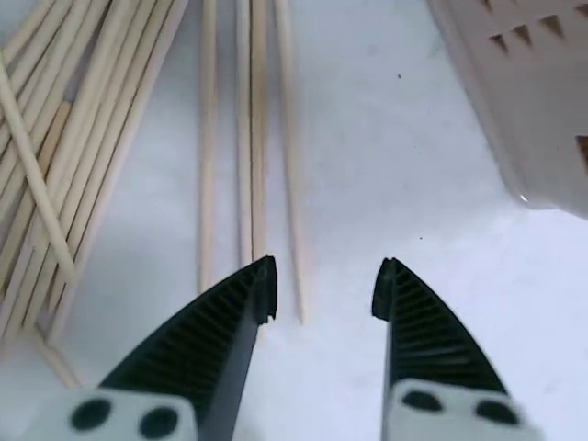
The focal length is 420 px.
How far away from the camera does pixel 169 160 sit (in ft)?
0.625

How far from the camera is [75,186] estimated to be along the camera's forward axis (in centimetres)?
18.8

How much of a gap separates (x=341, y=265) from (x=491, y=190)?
0.078 metres

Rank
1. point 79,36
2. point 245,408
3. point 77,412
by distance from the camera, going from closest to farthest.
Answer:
point 77,412
point 79,36
point 245,408

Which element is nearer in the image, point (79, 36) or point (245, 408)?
point (79, 36)

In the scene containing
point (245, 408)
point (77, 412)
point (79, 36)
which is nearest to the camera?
point (77, 412)

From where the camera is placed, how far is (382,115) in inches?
7.40

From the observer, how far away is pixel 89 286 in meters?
0.203

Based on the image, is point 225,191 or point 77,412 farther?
point 225,191

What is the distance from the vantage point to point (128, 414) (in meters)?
0.074

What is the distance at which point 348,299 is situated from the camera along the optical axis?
8.15 inches

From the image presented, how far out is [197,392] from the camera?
8.3 centimetres

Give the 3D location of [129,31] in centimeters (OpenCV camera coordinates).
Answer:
(-6.8, -7.7, 17.7)

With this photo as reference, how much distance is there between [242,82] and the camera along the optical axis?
184mm

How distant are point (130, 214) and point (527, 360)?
212 mm

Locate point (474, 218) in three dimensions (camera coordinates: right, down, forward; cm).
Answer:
(8.8, 0.2, 19.9)

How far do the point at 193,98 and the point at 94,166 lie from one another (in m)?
0.054

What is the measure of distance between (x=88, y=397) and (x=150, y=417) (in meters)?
0.013

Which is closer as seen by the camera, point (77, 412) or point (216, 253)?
point (77, 412)

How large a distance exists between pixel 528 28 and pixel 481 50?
3.2cm

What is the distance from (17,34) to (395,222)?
186mm

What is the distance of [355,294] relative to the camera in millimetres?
207

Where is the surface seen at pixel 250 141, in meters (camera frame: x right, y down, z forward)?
(-0.018, -0.033, 0.190)
